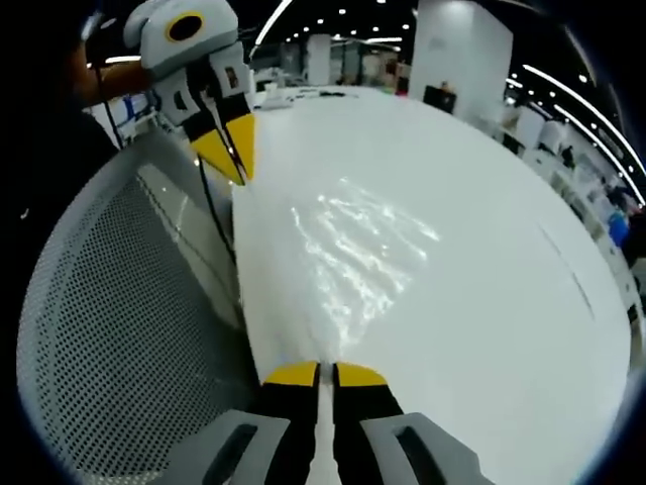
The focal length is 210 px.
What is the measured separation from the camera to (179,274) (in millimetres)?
162

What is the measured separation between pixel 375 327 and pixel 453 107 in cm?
262.2

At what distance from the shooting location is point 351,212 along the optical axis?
0.819ft

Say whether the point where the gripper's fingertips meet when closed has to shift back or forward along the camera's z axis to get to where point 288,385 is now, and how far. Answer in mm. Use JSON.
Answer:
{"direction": "back", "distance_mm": 51}

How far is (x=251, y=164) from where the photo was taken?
0.416ft

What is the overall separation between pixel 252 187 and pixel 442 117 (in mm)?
889

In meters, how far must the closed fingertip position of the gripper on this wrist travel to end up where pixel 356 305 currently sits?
0.057

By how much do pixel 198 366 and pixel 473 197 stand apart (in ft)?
1.445

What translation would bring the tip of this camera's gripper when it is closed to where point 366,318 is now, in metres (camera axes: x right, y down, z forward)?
(0.025, -0.004, 0.046)

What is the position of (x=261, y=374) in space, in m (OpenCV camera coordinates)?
(-0.047, 0.089, 0.141)

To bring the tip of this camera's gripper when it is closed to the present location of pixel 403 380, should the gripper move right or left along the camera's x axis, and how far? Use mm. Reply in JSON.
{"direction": "right", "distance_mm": 52}

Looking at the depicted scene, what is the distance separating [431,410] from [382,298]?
11.2 cm

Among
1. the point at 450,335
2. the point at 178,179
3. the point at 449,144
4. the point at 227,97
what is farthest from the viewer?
the point at 449,144

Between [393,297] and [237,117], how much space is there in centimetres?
19.4

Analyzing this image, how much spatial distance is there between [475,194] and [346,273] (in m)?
0.305

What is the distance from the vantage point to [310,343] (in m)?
0.159

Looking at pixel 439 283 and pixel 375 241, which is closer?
pixel 439 283

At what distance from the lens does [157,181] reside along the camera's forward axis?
0.535 ft

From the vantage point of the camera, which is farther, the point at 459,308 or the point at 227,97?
the point at 459,308

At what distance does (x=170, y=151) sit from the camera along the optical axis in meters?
0.179

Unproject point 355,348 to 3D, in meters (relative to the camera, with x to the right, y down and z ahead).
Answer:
(0.025, 0.071, 0.158)

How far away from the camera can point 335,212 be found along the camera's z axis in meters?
0.248

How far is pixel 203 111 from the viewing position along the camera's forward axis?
107 millimetres

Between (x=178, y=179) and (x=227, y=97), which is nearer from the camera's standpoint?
(x=227, y=97)

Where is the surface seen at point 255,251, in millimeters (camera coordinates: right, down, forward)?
(-69, -7, 210)

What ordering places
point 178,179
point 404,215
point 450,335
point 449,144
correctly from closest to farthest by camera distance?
point 450,335, point 178,179, point 404,215, point 449,144

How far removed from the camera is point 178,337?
12.6 cm
